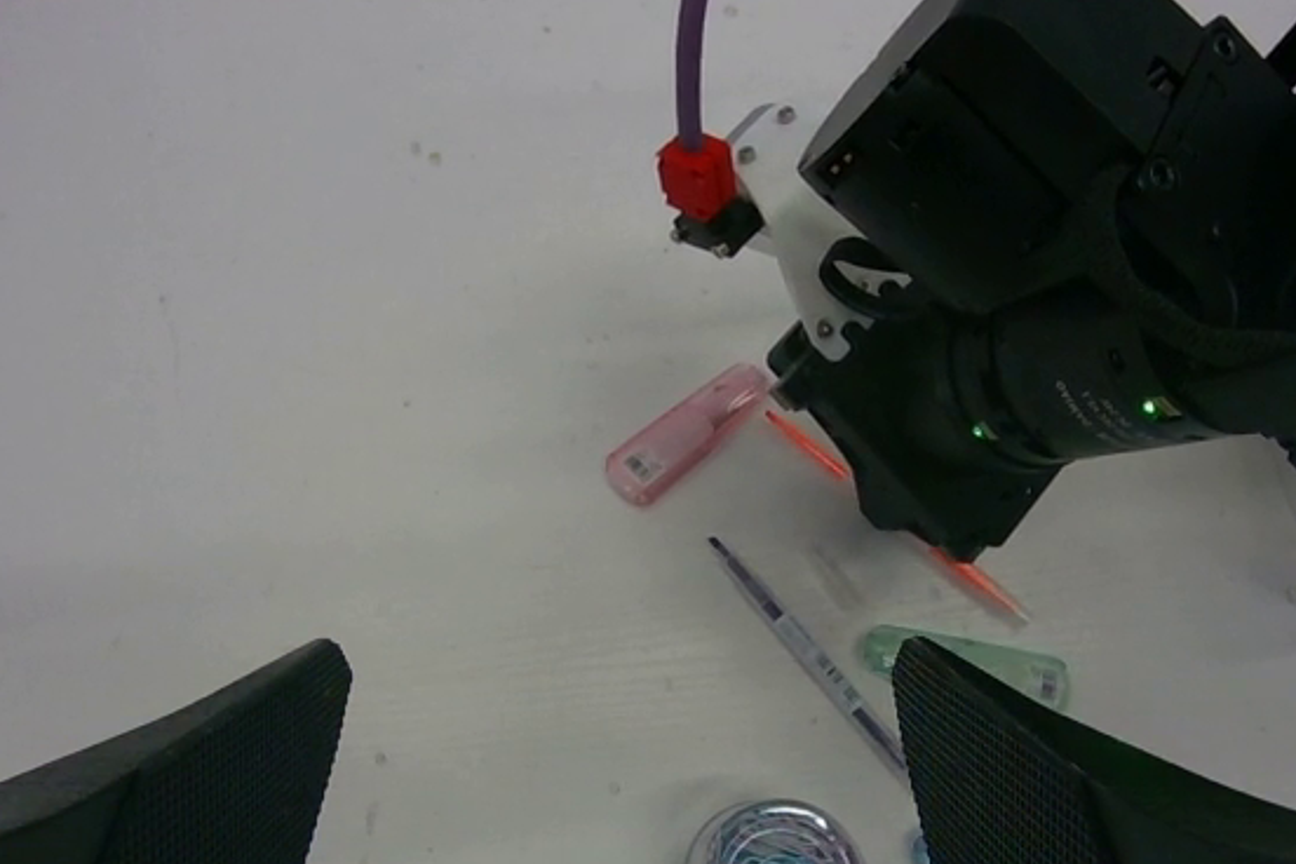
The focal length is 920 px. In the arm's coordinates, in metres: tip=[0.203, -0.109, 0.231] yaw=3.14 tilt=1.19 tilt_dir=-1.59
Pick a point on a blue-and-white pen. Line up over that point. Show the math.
Blue-and-white pen: pixel (799, 642)
Where the gripper would land: (611, 809)
Error right in the picture ≈ 0.077 m
Error up in the picture ≈ 0.066 m
Picture right, in the arm's axes = (cos(yaw), sin(yaw)) = (cos(3.14), sin(3.14)) = (-1.000, 0.002)
Picture up, in the arm's axes = (-sin(yaw), cos(yaw)) = (-0.002, -1.000)
Move = error right × picture right + error up × picture up = 0.077 × (-1.000, 0.002) + 0.066 × (-0.002, -1.000) = (-0.077, -0.066) m
Goal = tip + move = (0.203, -0.109) + (-0.077, -0.066) = (0.126, -0.175) m
Length of the move = √((-0.077)² + (-0.066)²) = 0.101 m
Lined up to begin with (within 0.02 m)? 0.101 ≥ 0.02, so no
